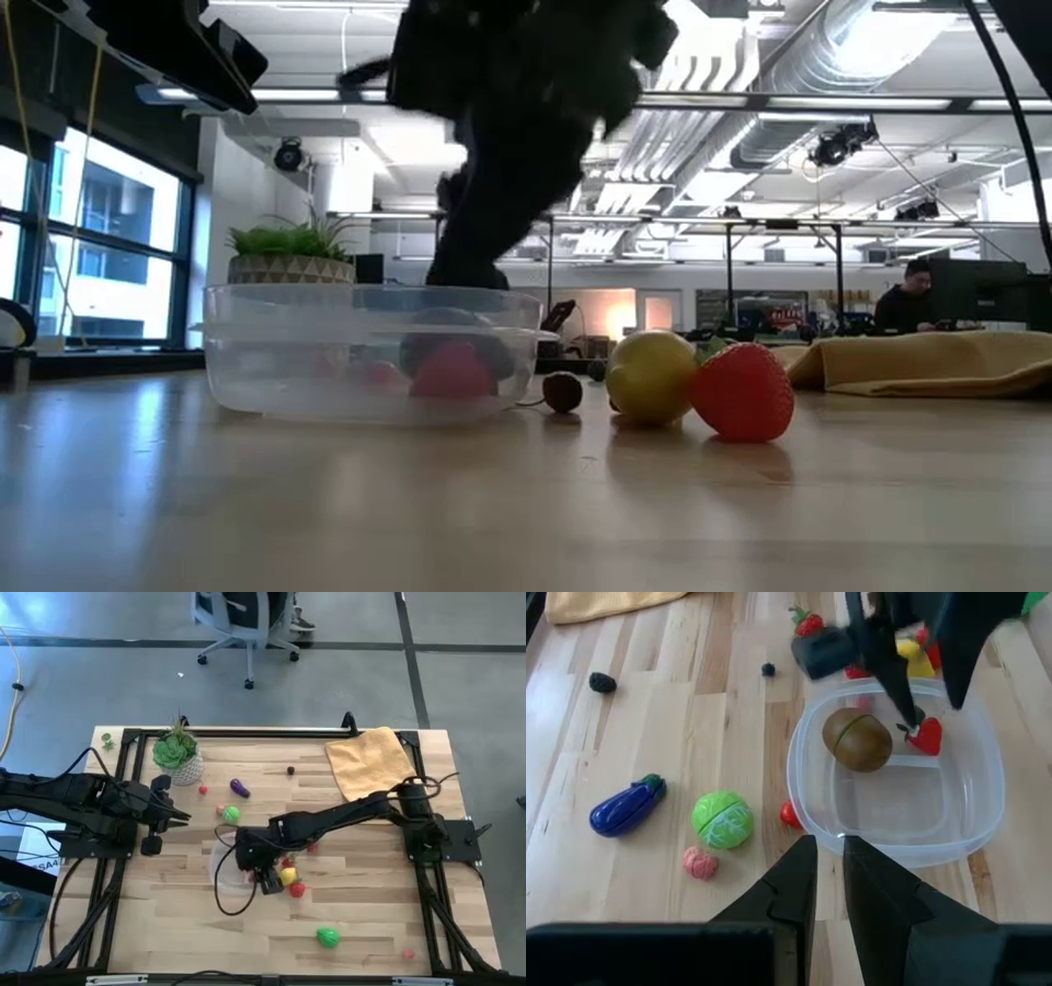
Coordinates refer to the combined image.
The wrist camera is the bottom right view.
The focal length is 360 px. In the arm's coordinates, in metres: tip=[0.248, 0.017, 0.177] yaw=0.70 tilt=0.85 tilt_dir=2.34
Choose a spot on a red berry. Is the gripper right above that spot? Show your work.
Red berry: pixel (789, 814)
Going straight down, the gripper lands at: (837, 933)
Offset right in the image: about -0.038 m
Offset up in the image: about 0.098 m
Image right, in the arm's axes = (cos(yaw), sin(yaw)) = (cos(0.70), sin(0.70)) = (0.765, 0.644)
Image up, in the arm's axes = (-sin(yaw), cos(yaw)) = (-0.644, 0.765)
Move = offset right * image right + offset up * image up = -0.038 * (0.765, 0.644) + 0.098 * (-0.644, 0.765) = (-0.092, 0.050) m
New position = tip + move = (0.248, 0.017) + (-0.092, 0.050) = (0.156, 0.067) m
Length of the move = sqrt((-0.092)^2 + 0.050^2) = 0.105 m
Lined up (within 0.02 m)? 0.105 >= 0.02, so no
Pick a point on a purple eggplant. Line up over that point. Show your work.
Purple eggplant: pixel (626, 805)
Going straight down, the gripper lands at: (837, 933)
Offset right in the image: about -0.183 m
Offset up in the image: about 0.104 m
Image right, in the arm's axes = (cos(yaw), sin(yaw)) = (cos(0.70), sin(0.70)) = (0.765, 0.644)
Image up, in the arm's axes = (-sin(yaw), cos(yaw)) = (-0.644, 0.765)
Move = offset right * image right + offset up * image up = -0.183 * (0.765, 0.644) + 0.104 * (-0.644, 0.765) = (-0.207, -0.038) m
New position = tip + move = (0.248, 0.017) + (-0.207, -0.038) = (0.041, -0.021) m
Length of the move = sqrt((-0.207)^2 + (-0.038)^2) = 0.210 m
Already lined up (within 0.02 m)? 0.210 >= 0.02, so no
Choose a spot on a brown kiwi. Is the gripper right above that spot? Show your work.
Brown kiwi: pixel (858, 740)
Going straight down, the gripper lands at: (837, 933)
Offset right in the image: about 0.026 m
Offset up in the image: about 0.156 m
Image right, in the arm's axes = (cos(yaw), sin(yaw)) = (cos(0.70), sin(0.70)) = (0.765, 0.644)
Image up, in the arm's axes = (-sin(yaw), cos(yaw)) = (-0.644, 0.765)
Move = offset right * image right + offset up * image up = 0.026 * (0.765, 0.644) + 0.156 * (-0.644, 0.765) = (-0.081, 0.136) m
New position = tip + move = (0.248, 0.017) + (-0.081, 0.136) = (0.167, 0.153) m
Length of the move = sqrt((-0.081)^2 + 0.136^2) = 0.158 m
Lined up (within 0.02 m)? 0.158 >= 0.02, so no
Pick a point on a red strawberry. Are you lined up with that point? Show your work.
Red strawberry: pixel (926, 734)
Going straight down, the gripper lands at: (837, 933)
Offset right in the image: about 0.090 m
Offset up in the image: about 0.169 m
Image right, in the arm's axes = (cos(yaw), sin(yaw)) = (cos(0.70), sin(0.70)) = (0.765, 0.644)
Image up, in the arm's axes = (-sin(yaw), cos(yaw)) = (-0.644, 0.765)
Move = offset right * image right + offset up * image up = 0.090 * (0.765, 0.644) + 0.169 * (-0.644, 0.765) = (-0.040, 0.187) m
New position = tip + move = (0.248, 0.017) + (-0.040, 0.187) = (0.208, 0.204) m
Length of the move = sqrt((-0.040)^2 + 0.187^2) = 0.191 m
Lined up (within 0.02 m)? 0.191 >= 0.02, so no
